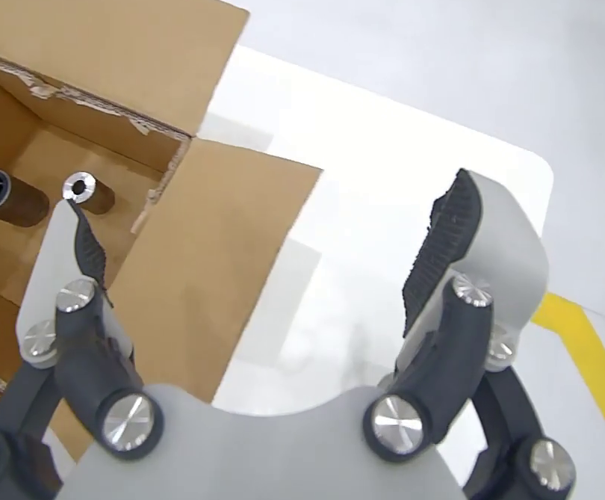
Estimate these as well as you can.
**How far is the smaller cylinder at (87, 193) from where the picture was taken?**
37.7 centimetres.

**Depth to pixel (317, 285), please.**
42.5 centimetres.

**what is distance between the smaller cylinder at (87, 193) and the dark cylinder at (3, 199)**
8.6 centimetres.

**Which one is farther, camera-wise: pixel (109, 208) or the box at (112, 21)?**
Pixel (109, 208).

